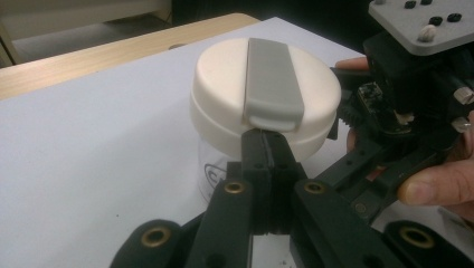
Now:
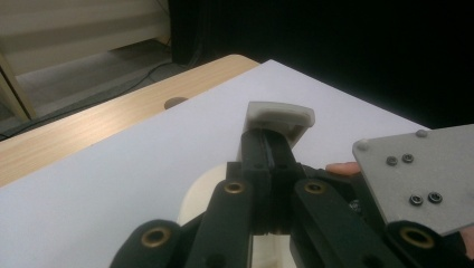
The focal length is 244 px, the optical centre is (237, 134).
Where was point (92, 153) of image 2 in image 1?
[94, 80]
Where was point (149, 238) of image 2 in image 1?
on the gripper
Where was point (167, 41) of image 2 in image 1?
[167, 17]
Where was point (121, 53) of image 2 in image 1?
[120, 27]
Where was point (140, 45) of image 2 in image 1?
[139, 20]
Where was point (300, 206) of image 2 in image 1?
on the gripper
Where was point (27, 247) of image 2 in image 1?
[33, 148]
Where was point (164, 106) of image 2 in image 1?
[168, 48]
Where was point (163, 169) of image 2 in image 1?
[166, 96]
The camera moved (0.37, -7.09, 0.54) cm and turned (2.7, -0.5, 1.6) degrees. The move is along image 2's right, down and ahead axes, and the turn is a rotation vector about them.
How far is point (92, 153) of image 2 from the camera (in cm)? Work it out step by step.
Same point in image 1: (94, 80)
Lens distortion: small
Corrected for the turn = (94, 80) rotated by (-2.7, 0.5, -1.6) degrees = (97, 96)
Parallax in y = 96 − 153 = -57 px
Pixels from centre = 96 − 134 = -38 px
Depth = (focal length × move down − pixels from centre × move ahead) / parallax = (244 × (-7.09) − (-38) × 0.54) / (-57) = (-1729.96 − (-20.52)) / (-57) = -1709.44 / (-57) = 30.0 cm
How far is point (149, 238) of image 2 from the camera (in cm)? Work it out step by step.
Same point in image 1: it moves with the camera, so can't triangulate
Depth by eye ≈ 5.8 cm
